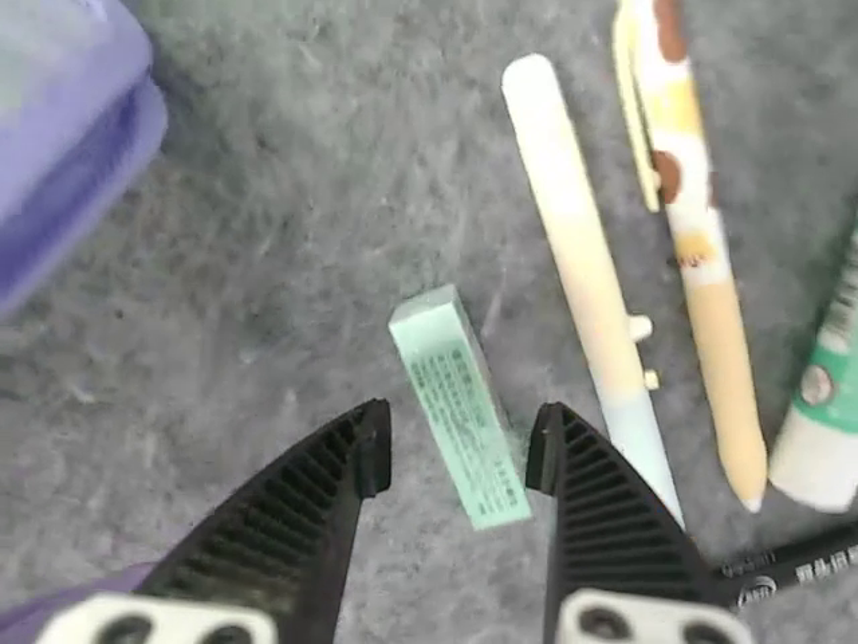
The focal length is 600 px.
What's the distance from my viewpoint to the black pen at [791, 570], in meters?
0.168 m
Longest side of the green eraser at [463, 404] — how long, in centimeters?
6.0 cm
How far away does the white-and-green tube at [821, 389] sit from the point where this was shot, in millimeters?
146 mm
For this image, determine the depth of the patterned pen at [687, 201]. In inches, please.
5.3 in
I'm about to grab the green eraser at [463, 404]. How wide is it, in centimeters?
1.6 cm
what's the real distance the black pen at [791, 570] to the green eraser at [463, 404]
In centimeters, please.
10.8 cm
